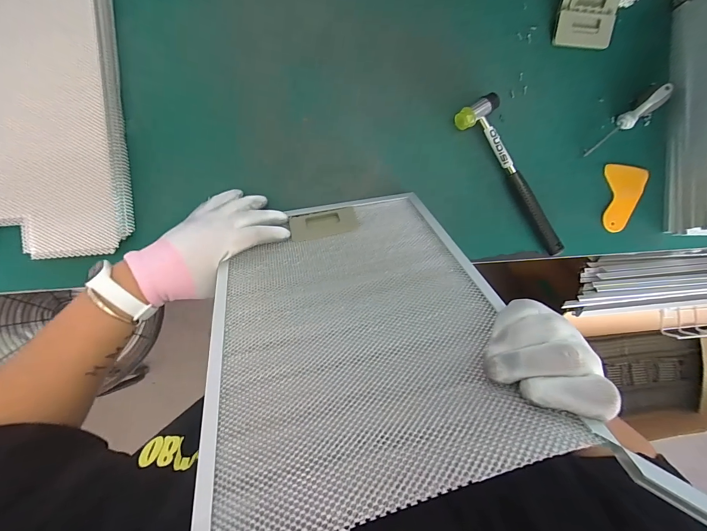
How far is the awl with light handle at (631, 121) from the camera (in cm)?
47.9
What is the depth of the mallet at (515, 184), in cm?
46.5
